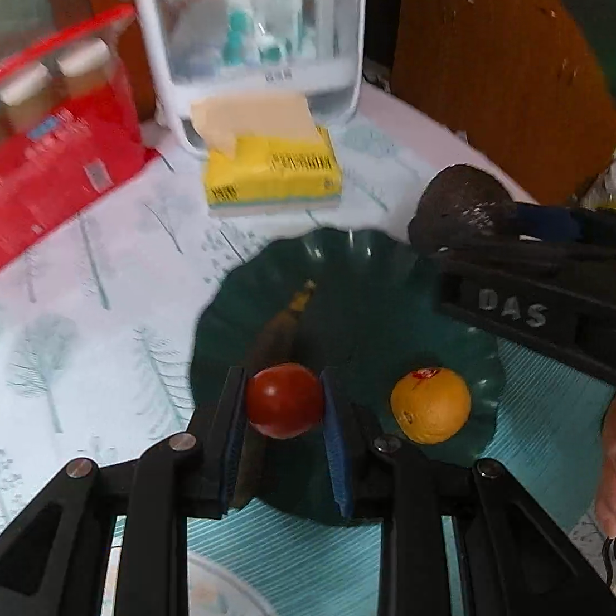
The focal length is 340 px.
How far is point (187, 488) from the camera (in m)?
0.072
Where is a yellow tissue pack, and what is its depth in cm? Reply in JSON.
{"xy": [274, 170], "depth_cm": 30.6}
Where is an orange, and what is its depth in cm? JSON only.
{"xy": [431, 404], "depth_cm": 19.1}
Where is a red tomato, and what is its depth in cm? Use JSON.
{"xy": [283, 400], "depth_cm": 11.2}
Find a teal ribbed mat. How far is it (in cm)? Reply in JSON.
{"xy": [553, 427], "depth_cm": 21.1}
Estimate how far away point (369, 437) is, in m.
0.084
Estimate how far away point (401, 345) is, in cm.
25.6
